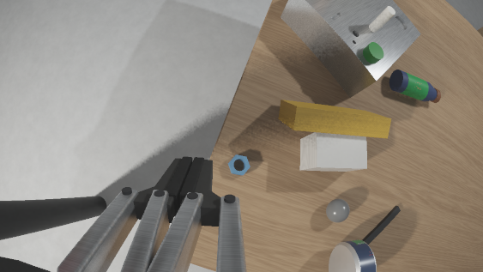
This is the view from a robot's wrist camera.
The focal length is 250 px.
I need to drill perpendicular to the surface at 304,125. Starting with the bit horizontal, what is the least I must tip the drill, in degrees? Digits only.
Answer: 64
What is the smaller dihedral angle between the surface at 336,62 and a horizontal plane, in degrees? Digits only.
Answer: 90
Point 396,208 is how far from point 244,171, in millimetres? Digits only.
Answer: 282
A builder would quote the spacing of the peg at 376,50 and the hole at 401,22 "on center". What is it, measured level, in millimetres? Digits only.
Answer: 138
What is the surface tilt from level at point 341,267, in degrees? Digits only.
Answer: 90
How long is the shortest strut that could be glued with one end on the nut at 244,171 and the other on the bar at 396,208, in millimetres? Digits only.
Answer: 224
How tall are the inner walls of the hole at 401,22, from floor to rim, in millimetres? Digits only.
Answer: 6
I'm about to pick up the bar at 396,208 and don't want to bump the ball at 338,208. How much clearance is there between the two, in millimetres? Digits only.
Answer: 64
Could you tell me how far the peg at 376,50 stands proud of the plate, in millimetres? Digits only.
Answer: 17
